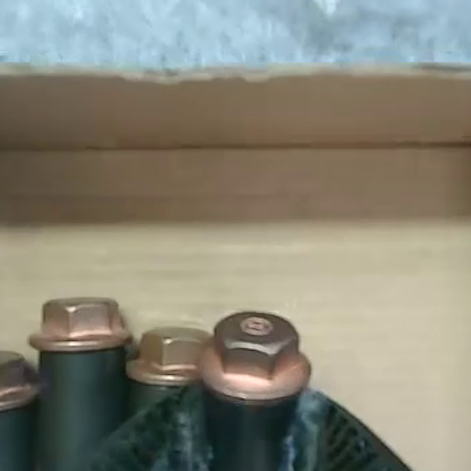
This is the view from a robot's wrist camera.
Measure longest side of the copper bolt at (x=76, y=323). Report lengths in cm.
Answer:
1.7
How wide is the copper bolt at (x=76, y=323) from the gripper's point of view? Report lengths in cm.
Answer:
1.1
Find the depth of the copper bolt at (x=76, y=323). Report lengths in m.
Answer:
0.125
